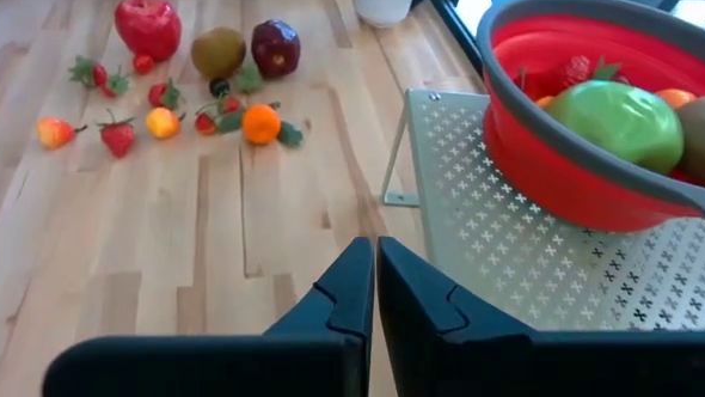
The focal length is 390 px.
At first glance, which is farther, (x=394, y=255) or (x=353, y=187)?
(x=353, y=187)

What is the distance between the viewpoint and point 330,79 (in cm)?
53.8

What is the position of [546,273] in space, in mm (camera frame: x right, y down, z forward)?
(113, 44, 229)

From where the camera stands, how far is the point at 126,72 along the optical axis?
1.614ft

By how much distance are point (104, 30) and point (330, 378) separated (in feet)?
2.193

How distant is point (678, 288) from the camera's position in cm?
23.2

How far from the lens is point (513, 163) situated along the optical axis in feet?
0.809

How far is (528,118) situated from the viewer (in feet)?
0.654

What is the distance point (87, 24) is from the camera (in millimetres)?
544

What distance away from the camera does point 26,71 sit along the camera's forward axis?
46.9 cm

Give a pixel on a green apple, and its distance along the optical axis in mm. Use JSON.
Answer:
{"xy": [611, 111], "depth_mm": 216}

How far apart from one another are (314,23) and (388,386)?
1.780 ft

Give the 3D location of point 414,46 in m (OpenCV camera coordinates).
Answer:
(0.098, -0.244, 0.621)

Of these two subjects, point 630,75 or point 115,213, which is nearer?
point 630,75

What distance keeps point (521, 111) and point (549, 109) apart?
52mm

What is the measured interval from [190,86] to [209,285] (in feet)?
0.917

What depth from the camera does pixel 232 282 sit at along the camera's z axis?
342mm

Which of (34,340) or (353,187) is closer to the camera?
(34,340)
